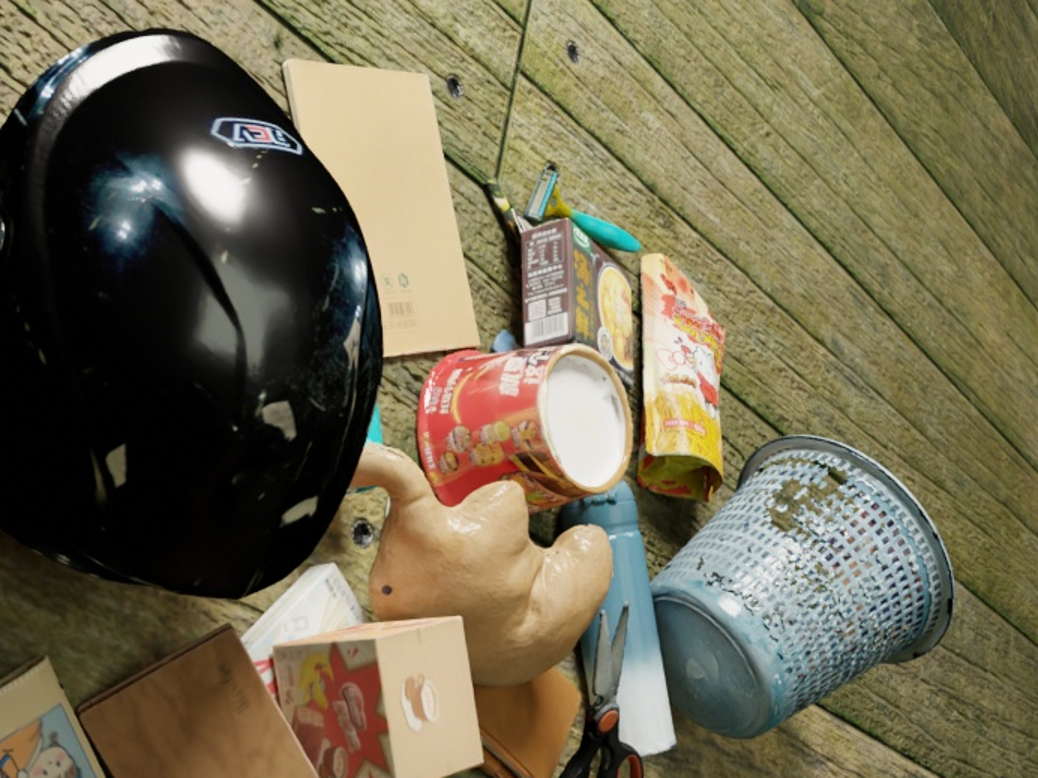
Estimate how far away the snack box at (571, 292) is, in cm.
108.7
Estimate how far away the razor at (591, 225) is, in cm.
115.5
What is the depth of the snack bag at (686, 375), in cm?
122.3
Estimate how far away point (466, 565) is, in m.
0.871
